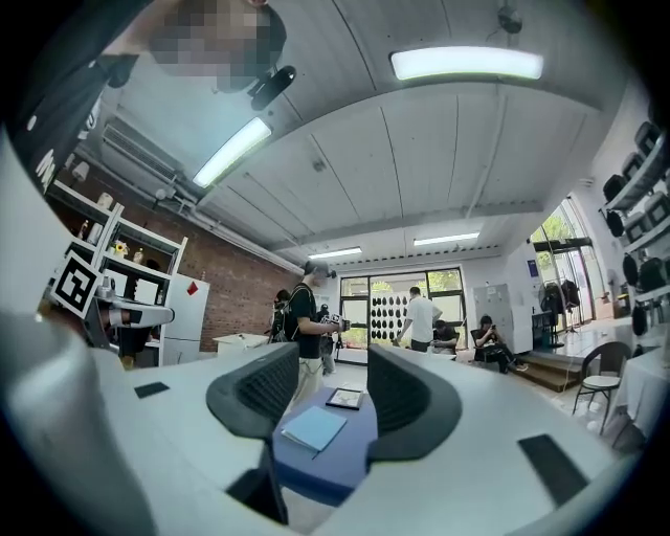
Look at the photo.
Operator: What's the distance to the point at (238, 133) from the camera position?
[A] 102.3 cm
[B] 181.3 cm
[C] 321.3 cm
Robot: A
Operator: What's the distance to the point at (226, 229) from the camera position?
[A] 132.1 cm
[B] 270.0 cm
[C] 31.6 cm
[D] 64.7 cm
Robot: B
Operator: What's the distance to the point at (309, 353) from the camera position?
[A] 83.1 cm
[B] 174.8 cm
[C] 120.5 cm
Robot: C
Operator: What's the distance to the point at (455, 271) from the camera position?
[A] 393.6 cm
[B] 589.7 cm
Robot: A
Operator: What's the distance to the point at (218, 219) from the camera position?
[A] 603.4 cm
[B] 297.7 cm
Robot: B
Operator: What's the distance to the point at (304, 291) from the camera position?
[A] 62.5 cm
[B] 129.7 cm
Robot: B
